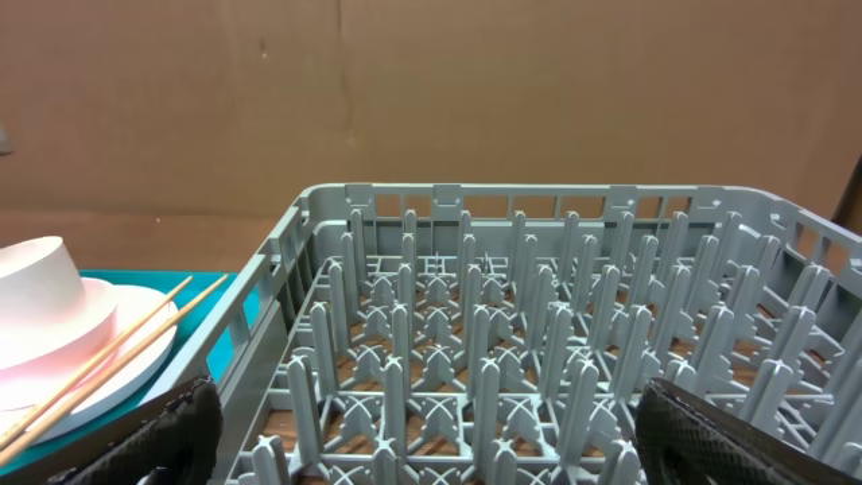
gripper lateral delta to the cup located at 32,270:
left 26.4 cm
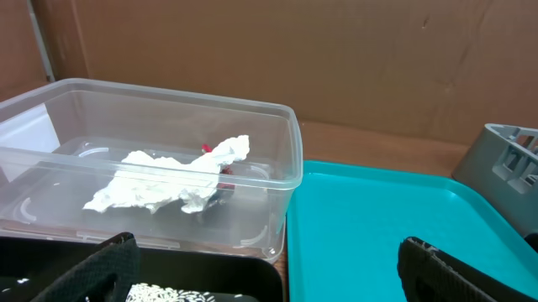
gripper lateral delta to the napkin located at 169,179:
left 8.5 cm
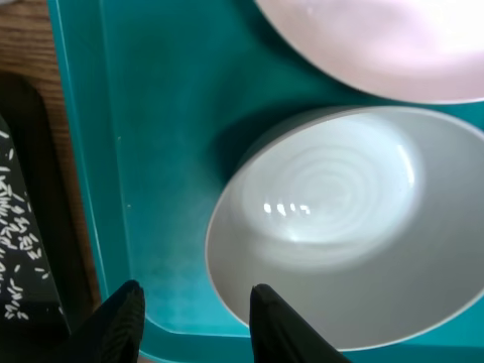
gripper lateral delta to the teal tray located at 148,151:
left 2.5 cm
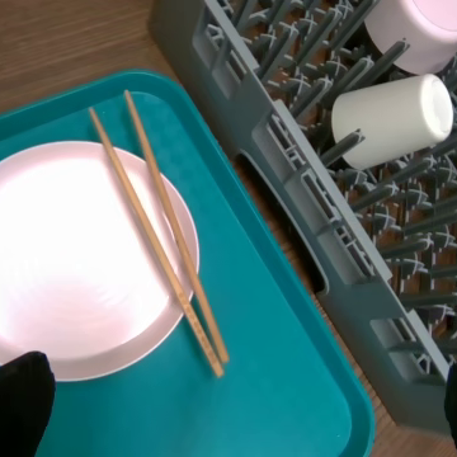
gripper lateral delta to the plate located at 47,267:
left 15.9 cm
